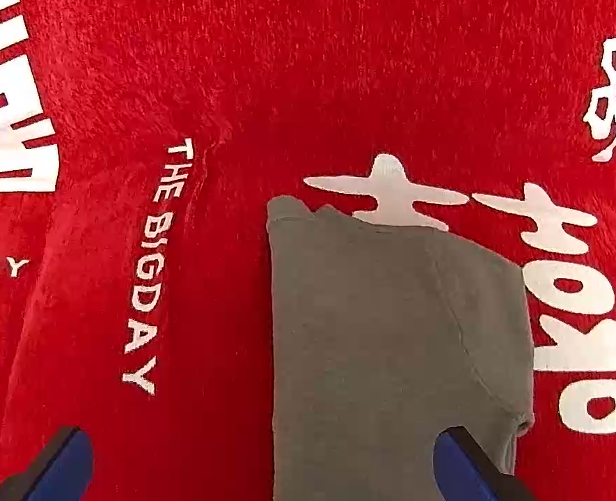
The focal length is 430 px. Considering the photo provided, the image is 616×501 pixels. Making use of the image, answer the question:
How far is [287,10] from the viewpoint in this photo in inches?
12.99

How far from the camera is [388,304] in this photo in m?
0.328

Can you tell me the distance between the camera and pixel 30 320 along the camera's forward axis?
1.227ft

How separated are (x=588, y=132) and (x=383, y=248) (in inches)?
11.68

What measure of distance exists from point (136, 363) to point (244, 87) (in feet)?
0.887

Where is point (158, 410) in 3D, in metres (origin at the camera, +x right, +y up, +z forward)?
(-0.122, -0.130, 0.320)

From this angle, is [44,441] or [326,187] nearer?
[44,441]

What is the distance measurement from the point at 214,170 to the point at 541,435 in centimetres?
41.7

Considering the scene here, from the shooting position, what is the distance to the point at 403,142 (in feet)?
1.458

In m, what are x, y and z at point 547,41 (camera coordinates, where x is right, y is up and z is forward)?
(0.234, 0.207, 0.333)

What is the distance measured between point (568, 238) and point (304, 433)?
36.3 centimetres

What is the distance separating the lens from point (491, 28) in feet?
1.094

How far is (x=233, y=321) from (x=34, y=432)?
0.223m

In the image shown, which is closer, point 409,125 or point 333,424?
point 333,424

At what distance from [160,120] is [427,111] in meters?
0.276

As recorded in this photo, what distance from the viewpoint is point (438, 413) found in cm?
28.7

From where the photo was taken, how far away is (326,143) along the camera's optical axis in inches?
17.61

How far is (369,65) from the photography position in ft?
1.219

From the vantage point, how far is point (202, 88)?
15.05 inches

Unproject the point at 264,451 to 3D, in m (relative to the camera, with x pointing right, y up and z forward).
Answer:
(-0.032, -0.156, 0.308)

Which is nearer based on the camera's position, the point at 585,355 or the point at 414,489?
the point at 414,489
